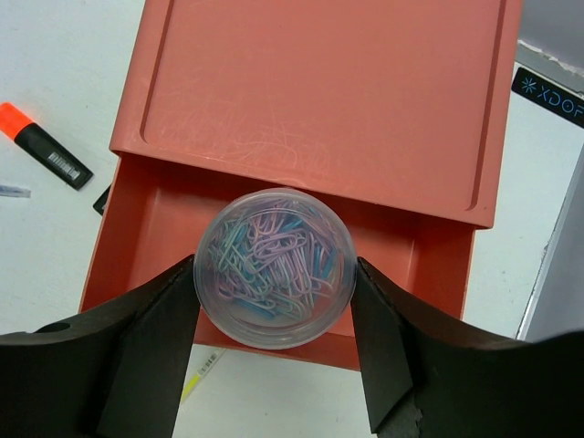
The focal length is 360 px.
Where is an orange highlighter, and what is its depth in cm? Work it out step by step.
Location: (21, 130)
Edge pixels: (33, 156), (49, 135)
Span in the image = sqrt((49 - 33)^2 + (156 - 135)^2) = 26 px
Real span ≈ 2.6 cm
Depth = focal length * real span / span in the image = 360 * 2.6 / 26 = 36.0 cm
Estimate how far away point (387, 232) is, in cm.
23.9
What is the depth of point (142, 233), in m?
0.21
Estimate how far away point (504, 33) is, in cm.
17.9
